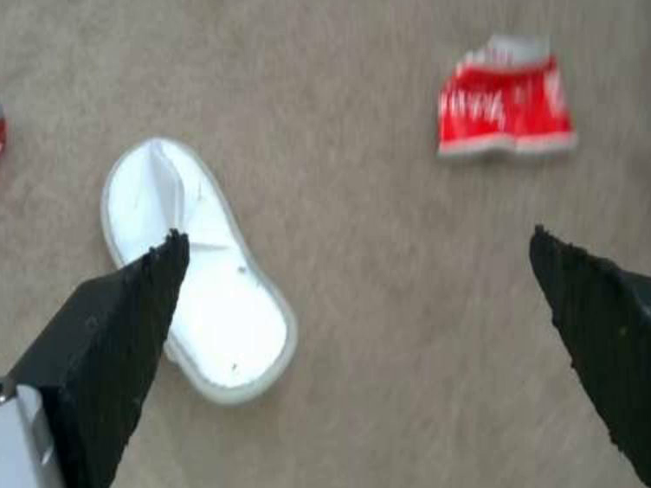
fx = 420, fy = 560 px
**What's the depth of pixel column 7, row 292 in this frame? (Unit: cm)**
Close to 38.8 centimetres.

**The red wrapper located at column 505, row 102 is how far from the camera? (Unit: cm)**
That's 46.8 centimetres.

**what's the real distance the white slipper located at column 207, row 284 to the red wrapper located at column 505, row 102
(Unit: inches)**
About 13.9 inches.

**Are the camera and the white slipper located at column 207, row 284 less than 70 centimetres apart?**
Yes.

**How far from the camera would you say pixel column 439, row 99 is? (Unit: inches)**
About 19.6 inches.

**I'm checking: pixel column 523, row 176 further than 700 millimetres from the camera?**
No.

